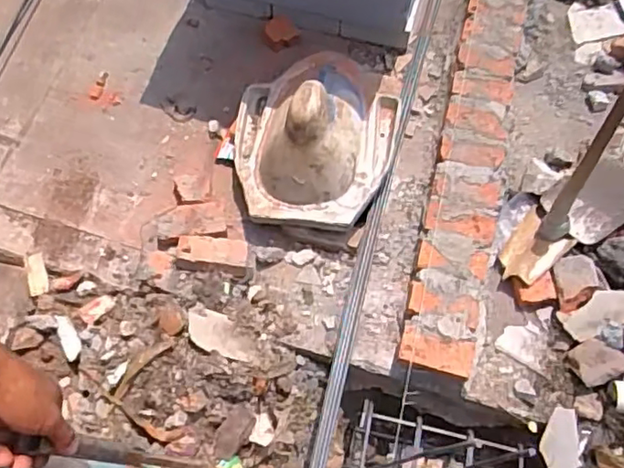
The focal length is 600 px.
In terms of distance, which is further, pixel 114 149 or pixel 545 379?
pixel 114 149

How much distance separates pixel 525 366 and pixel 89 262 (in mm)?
1026

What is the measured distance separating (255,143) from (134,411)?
0.69 meters

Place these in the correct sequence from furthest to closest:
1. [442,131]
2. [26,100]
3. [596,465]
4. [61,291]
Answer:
1. [26,100]
2. [442,131]
3. [61,291]
4. [596,465]

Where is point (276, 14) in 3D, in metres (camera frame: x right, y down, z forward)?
(-0.098, -0.615, 1.689)

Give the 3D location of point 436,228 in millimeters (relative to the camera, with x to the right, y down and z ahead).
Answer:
(288, -12, 1395)

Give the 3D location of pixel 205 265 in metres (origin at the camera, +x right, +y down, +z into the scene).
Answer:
(-0.241, 0.071, 1.365)

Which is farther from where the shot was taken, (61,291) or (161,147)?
(161,147)

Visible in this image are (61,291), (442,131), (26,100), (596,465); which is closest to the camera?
(596,465)

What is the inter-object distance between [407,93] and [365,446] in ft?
2.92

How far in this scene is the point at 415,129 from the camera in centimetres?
157.9

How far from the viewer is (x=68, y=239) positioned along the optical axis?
1.44 m

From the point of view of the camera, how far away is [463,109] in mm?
1543

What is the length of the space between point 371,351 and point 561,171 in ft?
2.20

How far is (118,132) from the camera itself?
1569 mm

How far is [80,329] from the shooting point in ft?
4.40

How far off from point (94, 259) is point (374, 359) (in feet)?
2.28

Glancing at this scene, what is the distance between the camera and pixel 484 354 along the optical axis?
4.399 feet

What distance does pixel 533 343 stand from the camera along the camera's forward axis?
1355 mm

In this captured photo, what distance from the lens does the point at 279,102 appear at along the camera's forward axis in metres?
1.56

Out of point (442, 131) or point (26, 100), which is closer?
point (442, 131)

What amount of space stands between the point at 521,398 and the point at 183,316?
0.75m

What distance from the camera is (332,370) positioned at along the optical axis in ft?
4.46
